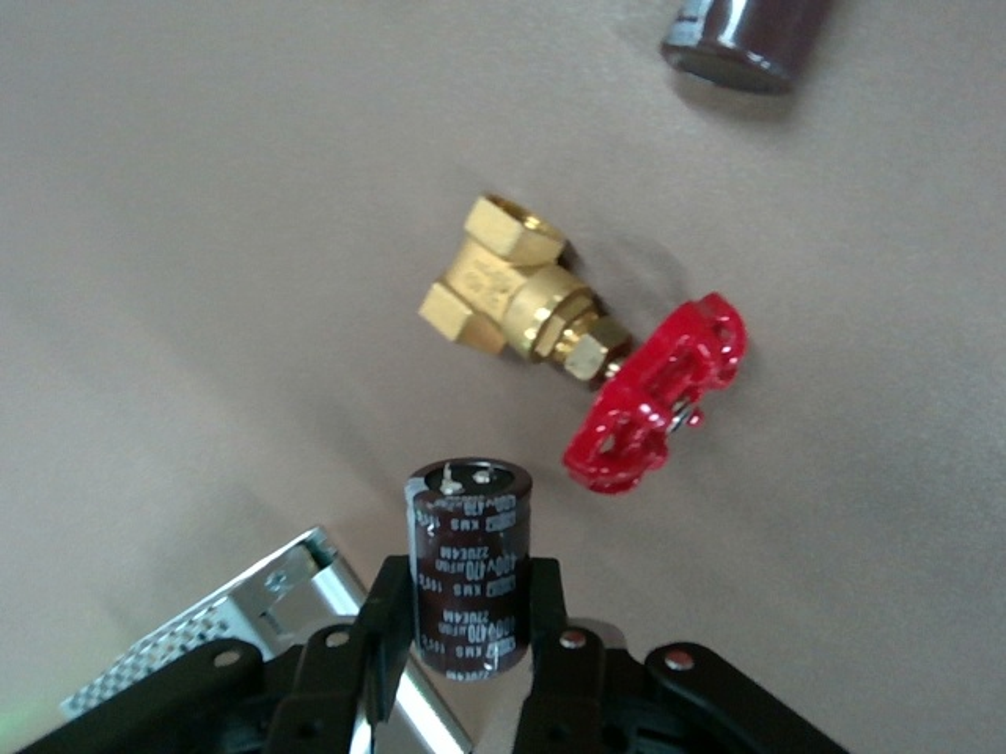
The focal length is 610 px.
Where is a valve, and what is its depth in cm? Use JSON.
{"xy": [580, 362], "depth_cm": 13.9}
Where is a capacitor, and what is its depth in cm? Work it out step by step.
Pixel: (467, 567)
Edges: (469, 457), (469, 679)
Size in the image = 679 - 457 = 222 px
True size: about 5.3 cm
Depth = focal length * true size / size in the image = 610 * 5.3 / 222 = 14.6 cm
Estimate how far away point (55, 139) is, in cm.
20.4
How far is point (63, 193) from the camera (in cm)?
21.0
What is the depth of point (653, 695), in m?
0.11
